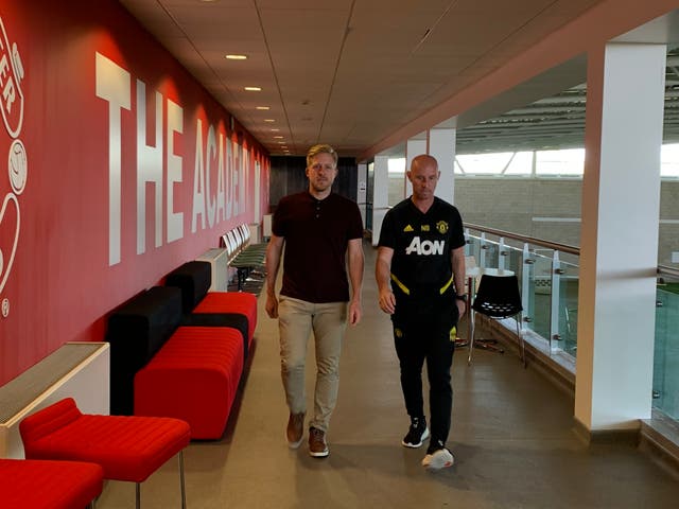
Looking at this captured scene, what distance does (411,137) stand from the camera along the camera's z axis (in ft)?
40.9

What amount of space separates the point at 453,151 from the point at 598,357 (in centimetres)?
636

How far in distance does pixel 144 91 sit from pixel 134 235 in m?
1.17

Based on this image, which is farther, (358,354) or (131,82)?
(358,354)

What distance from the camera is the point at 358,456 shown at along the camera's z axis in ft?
13.5

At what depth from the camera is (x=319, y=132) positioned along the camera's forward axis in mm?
15016

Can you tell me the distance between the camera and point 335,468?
12.9ft

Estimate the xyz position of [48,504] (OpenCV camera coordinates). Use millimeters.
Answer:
(-836, 717, 2143)

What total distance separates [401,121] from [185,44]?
21.2 feet

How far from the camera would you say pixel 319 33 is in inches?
218

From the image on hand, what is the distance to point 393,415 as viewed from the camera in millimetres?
4934

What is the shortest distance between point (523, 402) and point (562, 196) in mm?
24994

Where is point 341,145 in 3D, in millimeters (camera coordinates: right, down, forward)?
(41, -2779, 19078)

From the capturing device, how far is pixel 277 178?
26.4 m

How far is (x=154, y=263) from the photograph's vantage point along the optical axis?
600 centimetres

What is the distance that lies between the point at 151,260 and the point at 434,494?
10.5 feet

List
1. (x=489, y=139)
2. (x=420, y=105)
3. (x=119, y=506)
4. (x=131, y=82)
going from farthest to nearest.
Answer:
(x=489, y=139)
(x=420, y=105)
(x=131, y=82)
(x=119, y=506)

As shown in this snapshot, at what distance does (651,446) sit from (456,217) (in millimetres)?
1772

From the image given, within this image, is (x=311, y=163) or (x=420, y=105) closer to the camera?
(x=311, y=163)

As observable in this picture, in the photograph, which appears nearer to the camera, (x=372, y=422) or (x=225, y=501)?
(x=225, y=501)

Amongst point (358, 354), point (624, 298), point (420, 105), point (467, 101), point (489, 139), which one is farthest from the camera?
point (489, 139)

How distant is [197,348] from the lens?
485 cm

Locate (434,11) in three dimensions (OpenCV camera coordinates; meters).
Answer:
(0.61, -1.56, 4.80)
